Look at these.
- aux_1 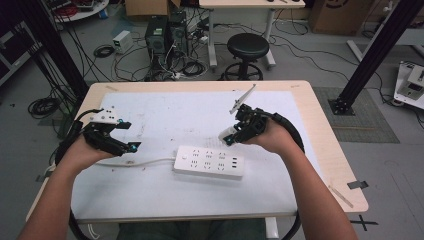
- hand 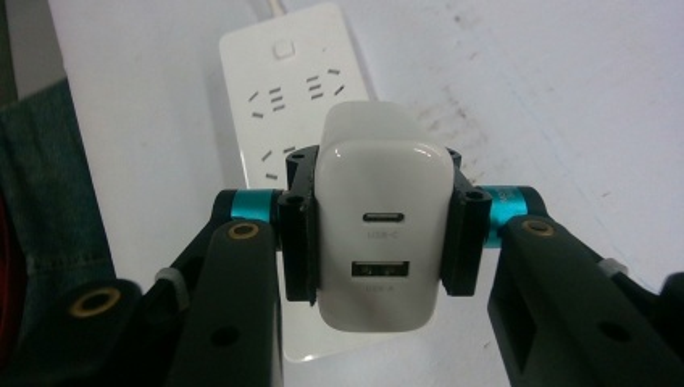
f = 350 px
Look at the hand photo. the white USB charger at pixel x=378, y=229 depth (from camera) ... 9.0cm
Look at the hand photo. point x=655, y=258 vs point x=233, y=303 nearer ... point x=233, y=303
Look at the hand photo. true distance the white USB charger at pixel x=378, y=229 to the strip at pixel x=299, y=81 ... 16.1cm
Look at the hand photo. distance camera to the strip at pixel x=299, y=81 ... 22.4cm
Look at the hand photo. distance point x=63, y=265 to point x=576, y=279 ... 42.1cm
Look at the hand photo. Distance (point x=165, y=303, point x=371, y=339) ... 14.3cm
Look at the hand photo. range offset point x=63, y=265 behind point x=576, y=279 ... 27.7cm
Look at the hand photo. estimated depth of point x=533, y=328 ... 6.8cm
